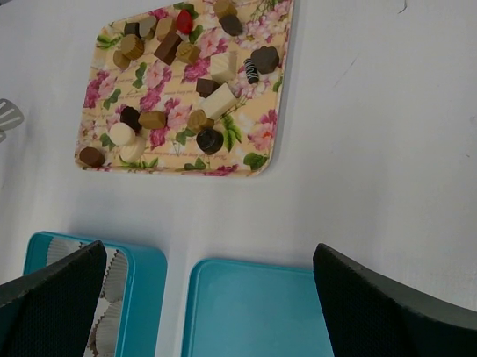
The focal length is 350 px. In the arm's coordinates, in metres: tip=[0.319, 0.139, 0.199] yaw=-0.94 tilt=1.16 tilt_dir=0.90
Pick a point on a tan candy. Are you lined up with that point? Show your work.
Tan candy: pixel (132, 47)
Where the gripper would land if it went straight down: (321, 268)
Error right in the picture ≈ -0.212 m
Error up in the picture ≈ 0.281 m
Picture right, in the arm's axes = (cos(yaw), sin(yaw)) = (cos(-0.94), sin(-0.94)) = (0.590, -0.808)
Picture up, in the arm's axes = (-sin(yaw), cos(yaw)) = (0.808, 0.590)
Move = error right × picture right + error up × picture up = -0.212 × (0.590, -0.808) + 0.281 × (0.808, 0.590) = (0.102, 0.337) m
New position = tip + move = (0.319, 0.139) + (0.102, 0.337) = (0.421, 0.476) m
Length of the move = √(0.102² + 0.337²) = 0.352 m
Lined up (within 0.02 m)? 0.352 ≥ 0.02, so no
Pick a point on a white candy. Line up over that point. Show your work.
White candy: pixel (222, 100)
Where the gripper would land if it went straight down: (321, 268)
Error right in the picture ≈ -0.083 m
Error up in the picture ≈ 0.172 m
Picture right, in the arm's axes = (cos(yaw), sin(yaw)) = (cos(-0.94), sin(-0.94)) = (0.590, -0.808)
Picture up, in the arm's axes = (-sin(yaw), cos(yaw)) = (0.808, 0.590)
Move = error right × picture right + error up × picture up = -0.083 × (0.590, -0.808) + 0.172 × (0.808, 0.590) = (0.090, 0.169) m
New position = tip + move = (0.319, 0.139) + (0.090, 0.169) = (0.409, 0.308) m
Length of the move = √(0.090² + 0.169²) = 0.191 m
Already lined up (within 0.02 m)? 0.191 ≥ 0.02, so no
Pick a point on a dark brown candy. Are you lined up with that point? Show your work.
Dark brown candy: pixel (264, 57)
Where the gripper would land if it went straight down: (321, 268)
Error right in the picture ≈ -0.035 m
Error up in the picture ≈ 0.205 m
Picture right, in the arm's axes = (cos(yaw), sin(yaw)) = (cos(-0.94), sin(-0.94)) = (0.590, -0.808)
Picture up, in the arm's axes = (-sin(yaw), cos(yaw)) = (0.808, 0.590)
Move = error right × picture right + error up × picture up = -0.035 × (0.590, -0.808) + 0.205 × (0.808, 0.590) = (0.145, 0.149) m
New position = tip + move = (0.319, 0.139) + (0.145, 0.149) = (0.464, 0.288) m
Length of the move = √(0.145² + 0.149²) = 0.208 m
Lined up (within 0.02 m)? 0.208 ≥ 0.02, so no
